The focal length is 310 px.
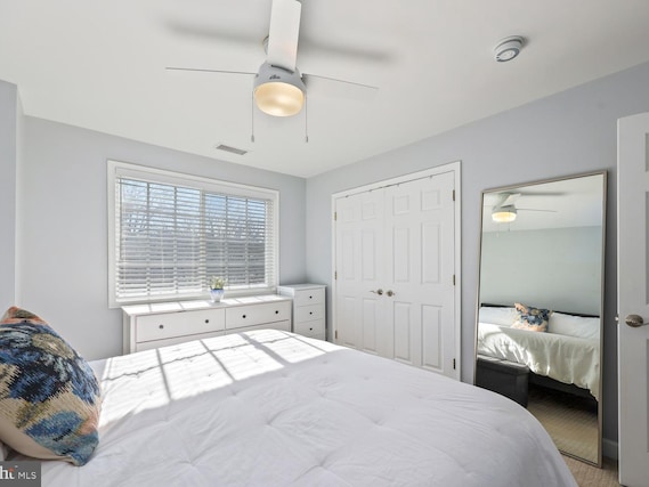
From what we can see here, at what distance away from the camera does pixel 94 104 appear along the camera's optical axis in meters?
2.43

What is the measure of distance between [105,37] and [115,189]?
1702mm

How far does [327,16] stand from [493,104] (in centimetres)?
157

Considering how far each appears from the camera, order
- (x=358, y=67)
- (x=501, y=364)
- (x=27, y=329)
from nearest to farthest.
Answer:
(x=27, y=329) < (x=358, y=67) < (x=501, y=364)

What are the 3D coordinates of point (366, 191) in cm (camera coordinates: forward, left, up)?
(369, -50, 62)

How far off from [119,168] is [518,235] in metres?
3.65

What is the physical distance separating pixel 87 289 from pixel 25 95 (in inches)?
63.0

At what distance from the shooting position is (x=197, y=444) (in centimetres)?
104

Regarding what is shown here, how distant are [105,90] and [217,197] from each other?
168 centimetres

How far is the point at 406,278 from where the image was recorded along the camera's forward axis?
10.7 ft

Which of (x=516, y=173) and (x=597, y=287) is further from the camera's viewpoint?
(x=516, y=173)

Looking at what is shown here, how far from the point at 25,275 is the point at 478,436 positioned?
3379 mm

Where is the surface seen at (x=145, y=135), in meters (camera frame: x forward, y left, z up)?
(3.02, 1.71, 1.03)

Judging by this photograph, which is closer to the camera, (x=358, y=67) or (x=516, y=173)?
(x=358, y=67)

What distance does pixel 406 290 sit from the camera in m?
3.27

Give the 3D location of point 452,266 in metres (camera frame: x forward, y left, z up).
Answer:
(2.89, -1.18, -0.21)

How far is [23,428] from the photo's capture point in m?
0.89

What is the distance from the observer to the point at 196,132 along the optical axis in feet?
9.75

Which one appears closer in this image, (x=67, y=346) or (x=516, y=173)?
(x=67, y=346)

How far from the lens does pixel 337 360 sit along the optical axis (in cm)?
182

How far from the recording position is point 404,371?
1.67 m

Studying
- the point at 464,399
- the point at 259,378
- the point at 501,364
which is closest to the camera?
the point at 464,399

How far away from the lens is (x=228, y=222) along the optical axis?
3916 millimetres
